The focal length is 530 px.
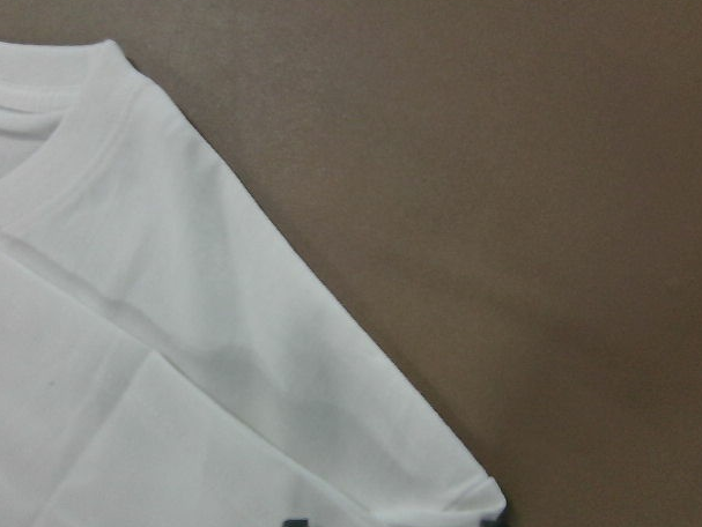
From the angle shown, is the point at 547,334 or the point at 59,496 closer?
the point at 547,334

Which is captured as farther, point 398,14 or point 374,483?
point 398,14

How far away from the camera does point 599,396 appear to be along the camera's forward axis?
0.519 ft

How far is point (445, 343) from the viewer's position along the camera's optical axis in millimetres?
169

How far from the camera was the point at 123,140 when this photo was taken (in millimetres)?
197

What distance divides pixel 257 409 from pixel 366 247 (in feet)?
0.211

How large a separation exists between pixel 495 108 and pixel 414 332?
78mm

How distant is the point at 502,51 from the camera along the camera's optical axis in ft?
0.585

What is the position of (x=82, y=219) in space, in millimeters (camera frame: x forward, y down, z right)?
(197, -16, -99)

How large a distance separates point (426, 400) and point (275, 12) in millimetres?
148

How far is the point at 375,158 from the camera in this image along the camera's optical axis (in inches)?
7.15

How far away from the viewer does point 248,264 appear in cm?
18.3

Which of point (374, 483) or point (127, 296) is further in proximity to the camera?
point (127, 296)

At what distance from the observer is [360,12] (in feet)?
0.624

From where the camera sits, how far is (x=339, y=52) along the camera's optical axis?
0.189 meters

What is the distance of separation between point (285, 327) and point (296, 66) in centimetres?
9.4

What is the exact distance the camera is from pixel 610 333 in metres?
0.160

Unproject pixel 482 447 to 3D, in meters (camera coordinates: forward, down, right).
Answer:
(0.163, 0.056, 0.040)

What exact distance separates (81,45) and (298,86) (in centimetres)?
9.3

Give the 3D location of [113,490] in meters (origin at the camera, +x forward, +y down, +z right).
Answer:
(0.181, 0.077, -0.080)

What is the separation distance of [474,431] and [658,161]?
100 mm
